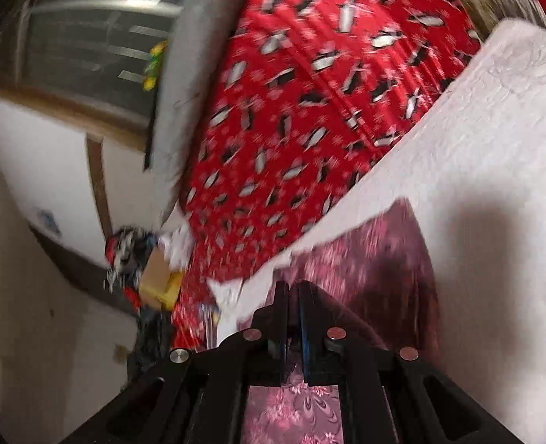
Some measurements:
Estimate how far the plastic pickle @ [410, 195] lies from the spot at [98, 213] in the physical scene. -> I don't see any plastic pickle in this image.
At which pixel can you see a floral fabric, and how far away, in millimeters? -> [381, 262], 212 millimeters
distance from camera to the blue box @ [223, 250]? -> This photo doesn't show any blue box.
